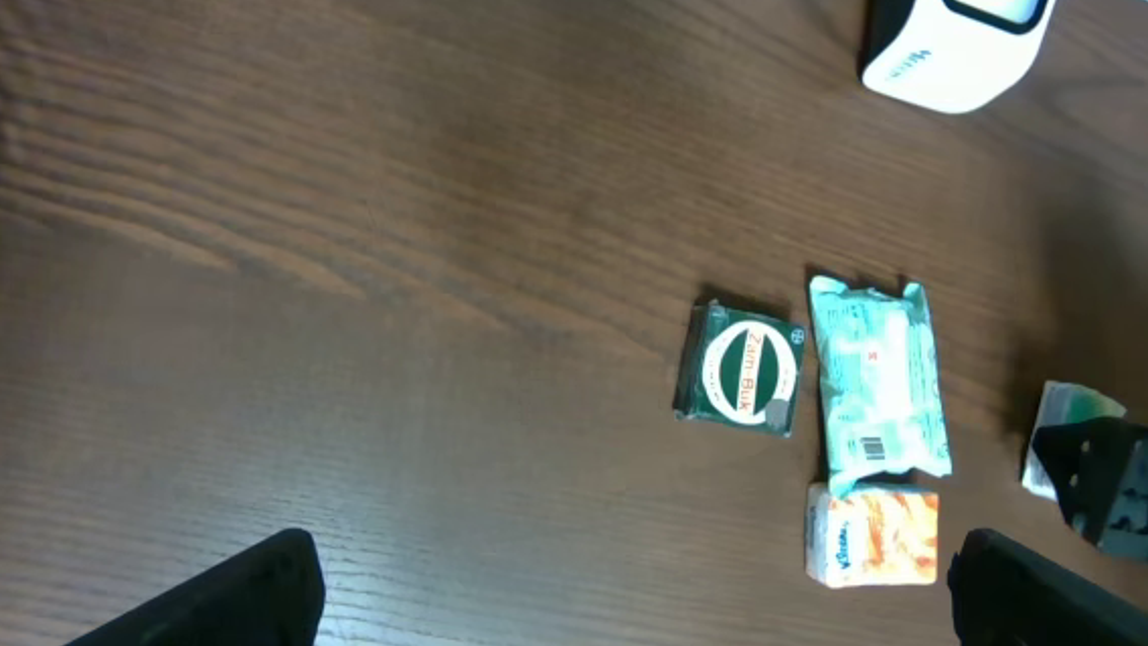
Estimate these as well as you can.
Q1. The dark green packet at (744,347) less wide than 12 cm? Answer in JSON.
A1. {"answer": true}

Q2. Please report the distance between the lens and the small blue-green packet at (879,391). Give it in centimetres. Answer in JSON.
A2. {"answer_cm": 37.4}

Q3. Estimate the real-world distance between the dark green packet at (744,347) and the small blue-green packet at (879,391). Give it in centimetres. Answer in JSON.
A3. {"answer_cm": 8.6}

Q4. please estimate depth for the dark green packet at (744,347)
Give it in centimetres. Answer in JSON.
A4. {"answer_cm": 35.8}

